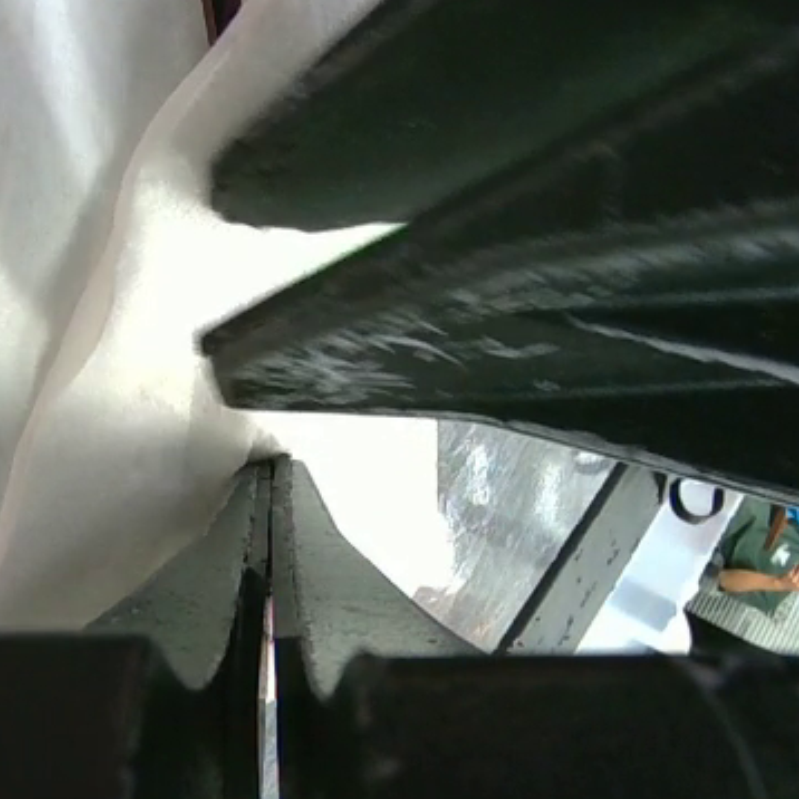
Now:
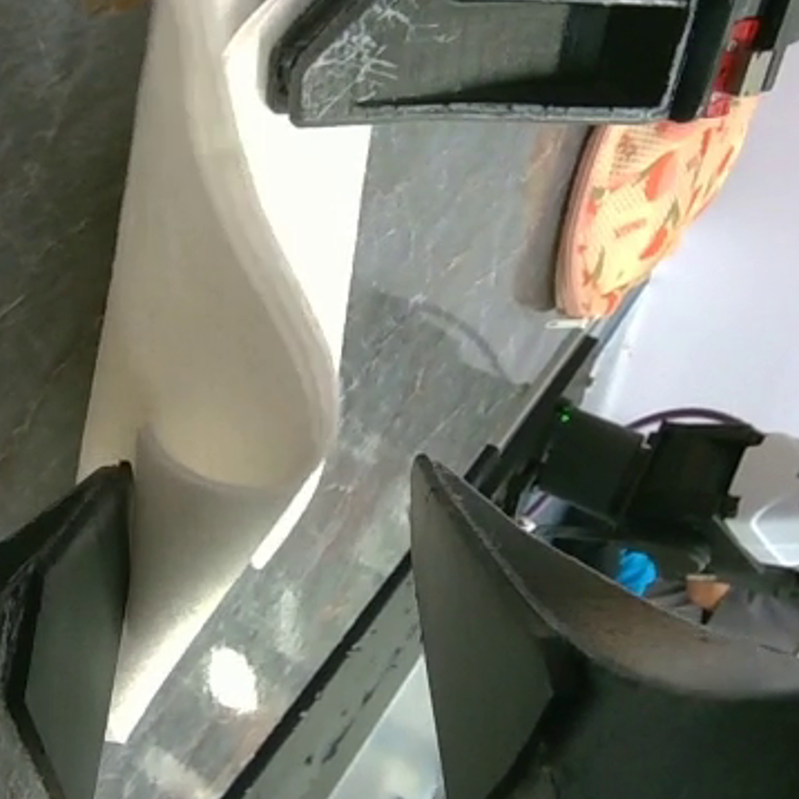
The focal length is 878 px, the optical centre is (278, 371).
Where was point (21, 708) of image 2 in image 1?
on the gripper
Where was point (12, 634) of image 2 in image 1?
on the gripper
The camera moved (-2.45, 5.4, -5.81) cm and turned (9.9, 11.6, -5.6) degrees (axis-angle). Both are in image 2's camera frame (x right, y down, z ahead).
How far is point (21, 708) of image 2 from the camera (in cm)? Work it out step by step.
Match in image 1: it moves with the camera, so can't triangulate
Depth ≈ 8.7 cm
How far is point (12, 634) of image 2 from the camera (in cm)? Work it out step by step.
Match in image 1: it moves with the camera, so can't triangulate
Depth ≈ 8.4 cm
